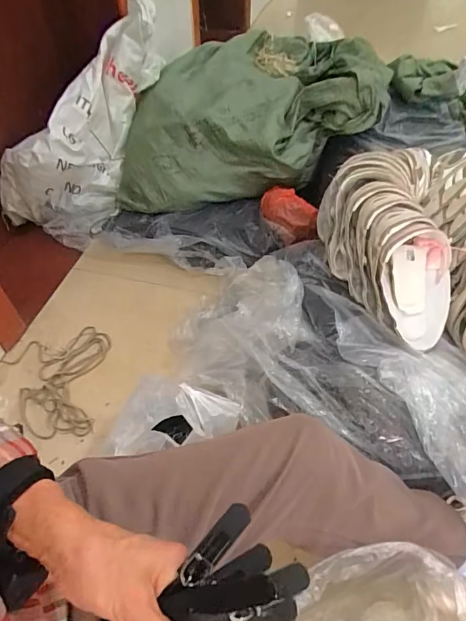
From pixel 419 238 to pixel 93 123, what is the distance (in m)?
0.913

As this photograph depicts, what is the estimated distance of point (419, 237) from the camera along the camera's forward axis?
0.824 m

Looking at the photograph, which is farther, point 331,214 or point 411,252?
point 331,214

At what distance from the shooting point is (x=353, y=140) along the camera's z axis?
1.177 metres

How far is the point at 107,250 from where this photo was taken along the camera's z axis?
1.234m

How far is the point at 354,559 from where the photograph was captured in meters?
0.526

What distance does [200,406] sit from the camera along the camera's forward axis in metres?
0.596

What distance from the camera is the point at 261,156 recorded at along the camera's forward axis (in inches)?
43.04

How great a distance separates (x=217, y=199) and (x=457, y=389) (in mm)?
749

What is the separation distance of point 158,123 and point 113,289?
18.22 inches

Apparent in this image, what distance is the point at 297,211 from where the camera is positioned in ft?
3.404

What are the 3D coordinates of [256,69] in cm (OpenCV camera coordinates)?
(7.1, -71.5, 126.5)

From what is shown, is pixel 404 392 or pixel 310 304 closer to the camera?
pixel 404 392

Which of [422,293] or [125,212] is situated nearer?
[422,293]

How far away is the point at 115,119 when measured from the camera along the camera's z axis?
3.940 ft

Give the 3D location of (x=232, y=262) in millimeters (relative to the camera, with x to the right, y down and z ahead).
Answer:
(-1, -123, 1085)

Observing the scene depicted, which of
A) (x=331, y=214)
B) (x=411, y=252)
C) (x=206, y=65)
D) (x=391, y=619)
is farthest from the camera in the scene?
(x=206, y=65)

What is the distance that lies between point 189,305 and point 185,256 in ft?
0.542

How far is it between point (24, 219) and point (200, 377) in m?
0.827

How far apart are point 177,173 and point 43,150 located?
0.357m

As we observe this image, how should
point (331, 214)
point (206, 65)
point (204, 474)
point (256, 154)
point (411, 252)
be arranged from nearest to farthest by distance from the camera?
point (204, 474)
point (411, 252)
point (331, 214)
point (256, 154)
point (206, 65)

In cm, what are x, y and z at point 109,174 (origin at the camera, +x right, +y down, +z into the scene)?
(-36.1, -39.9, 124.5)

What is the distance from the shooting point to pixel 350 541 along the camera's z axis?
1.750 feet
